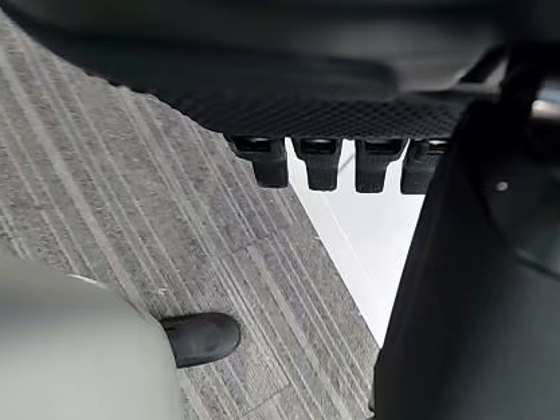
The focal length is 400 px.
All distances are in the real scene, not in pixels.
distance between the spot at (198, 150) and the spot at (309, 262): 24 cm
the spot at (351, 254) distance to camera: 57 cm
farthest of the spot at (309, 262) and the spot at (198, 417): the spot at (309, 262)
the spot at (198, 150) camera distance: 66 cm
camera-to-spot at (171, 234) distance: 61 cm
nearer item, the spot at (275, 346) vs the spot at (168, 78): the spot at (168, 78)
